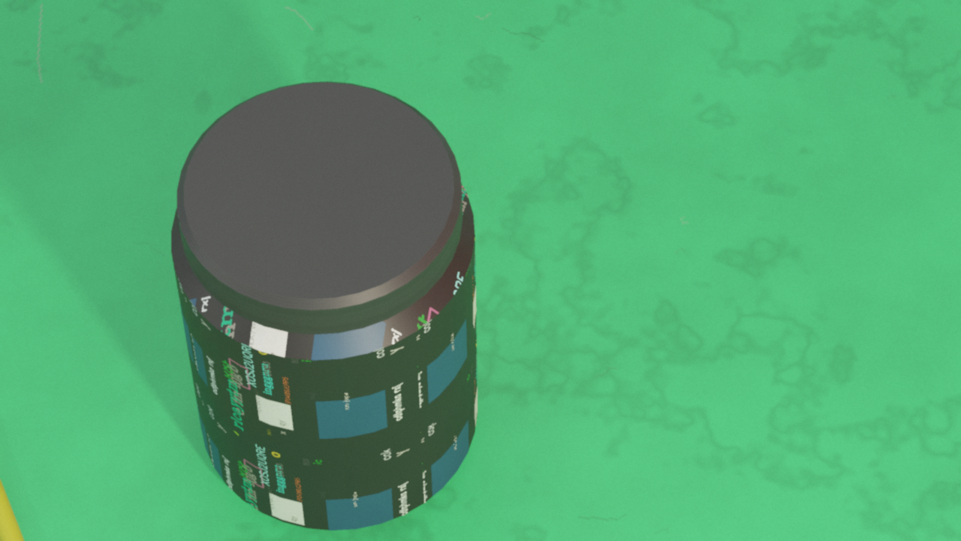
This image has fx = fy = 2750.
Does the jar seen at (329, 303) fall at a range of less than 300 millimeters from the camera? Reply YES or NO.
NO
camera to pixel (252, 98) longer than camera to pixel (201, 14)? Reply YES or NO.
NO
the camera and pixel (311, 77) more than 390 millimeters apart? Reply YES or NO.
YES
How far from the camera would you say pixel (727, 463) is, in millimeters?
about 796 millimeters
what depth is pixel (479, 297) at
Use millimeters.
about 830 millimeters
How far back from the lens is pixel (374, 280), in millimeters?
about 696 millimeters
